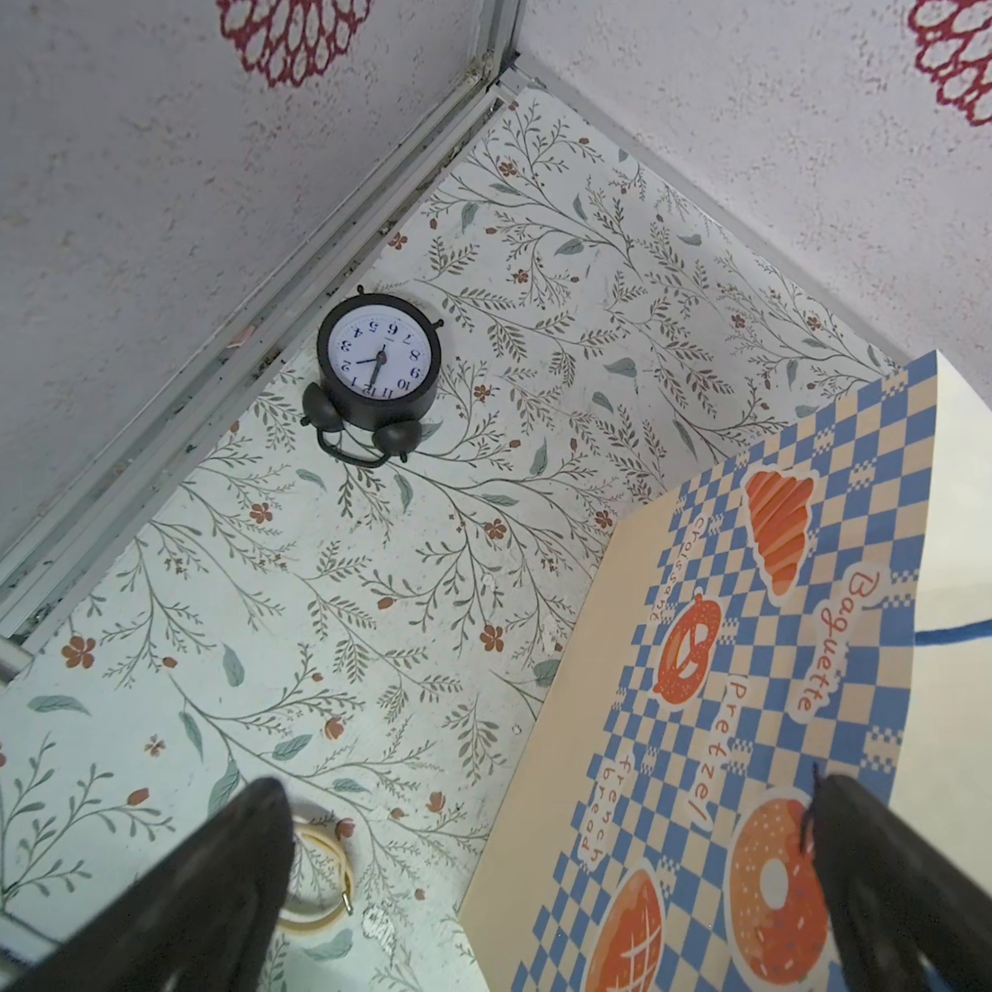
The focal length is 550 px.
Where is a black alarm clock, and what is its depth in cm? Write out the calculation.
Pixel: (370, 390)
Endpoints: (319, 366), (434, 395)
Apparent size = sqrt((434 - 319)**2 + (395 - 366)**2) = 119 px
Real size ~ 7.8 cm
Depth = focal length * real size / apparent size = 550 * 7.8 / 119 = 36.1 cm
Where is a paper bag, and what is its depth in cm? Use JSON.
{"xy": [602, 900], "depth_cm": 23.5}
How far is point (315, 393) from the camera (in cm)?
39.2
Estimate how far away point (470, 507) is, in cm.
42.0
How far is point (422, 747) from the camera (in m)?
0.370
